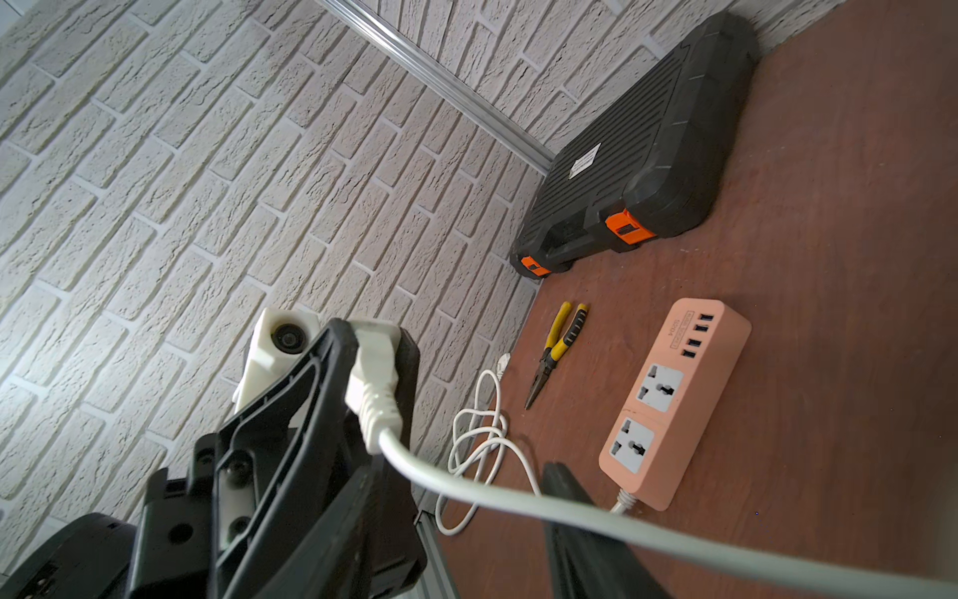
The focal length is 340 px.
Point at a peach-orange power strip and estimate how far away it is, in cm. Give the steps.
Pixel: (674, 400)
Opposite edges: (626, 494), (718, 300)
Size in the image = √((718 − 626)² + (494 − 300)²) = 215 px
True size ≈ 16.0 cm
Depth = focal length × true size ÷ size in the image = 340 × 16.0 ÷ 215 = 25.3 cm
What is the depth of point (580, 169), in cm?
56.7
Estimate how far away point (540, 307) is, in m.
0.631
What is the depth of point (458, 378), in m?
0.672
